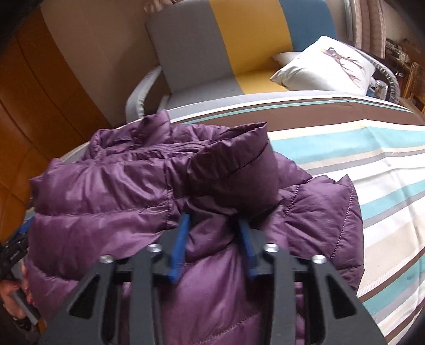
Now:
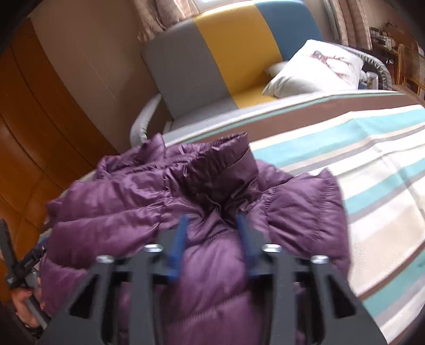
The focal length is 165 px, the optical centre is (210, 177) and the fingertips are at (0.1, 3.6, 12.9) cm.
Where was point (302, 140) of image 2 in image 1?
[318, 139]
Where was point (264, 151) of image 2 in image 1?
[280, 143]
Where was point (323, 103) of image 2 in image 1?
[340, 104]
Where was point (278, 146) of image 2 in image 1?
[295, 140]
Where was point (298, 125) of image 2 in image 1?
[314, 123]
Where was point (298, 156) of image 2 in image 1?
[314, 155]
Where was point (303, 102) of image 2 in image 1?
[319, 99]
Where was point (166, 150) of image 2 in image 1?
[173, 128]
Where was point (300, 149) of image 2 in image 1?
[316, 147]
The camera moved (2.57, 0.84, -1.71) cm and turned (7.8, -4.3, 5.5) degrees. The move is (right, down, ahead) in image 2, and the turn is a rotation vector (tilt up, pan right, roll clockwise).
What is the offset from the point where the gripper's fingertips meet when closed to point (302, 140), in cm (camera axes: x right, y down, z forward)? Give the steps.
Match in image 1: (318, 139)
Lens distortion: too large to triangulate
Estimated depth ≈ 17.4 cm
Right of the camera ≈ 11.2 cm
Down from the camera ≈ -4.5 cm
Offset = (right, down, depth) - fingertips = (11.2, -4.5, 17.4) - (0.1, 3.6, 12.9) = (11.1, -8.1, 4.5) cm
Between the fingers? no
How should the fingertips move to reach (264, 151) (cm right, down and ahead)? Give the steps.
Match in image 1: (280, 143)
Lens distortion: too large to triangulate
Estimated depth ≈ 19.2 cm
Right of the camera ≈ 6.5 cm
Down from the camera ≈ -3.2 cm
Offset = (right, down, depth) - fingertips = (6.5, -3.2, 19.2) - (0.1, 3.6, 12.9) = (6.4, -6.8, 6.3) cm
Between the fingers? no
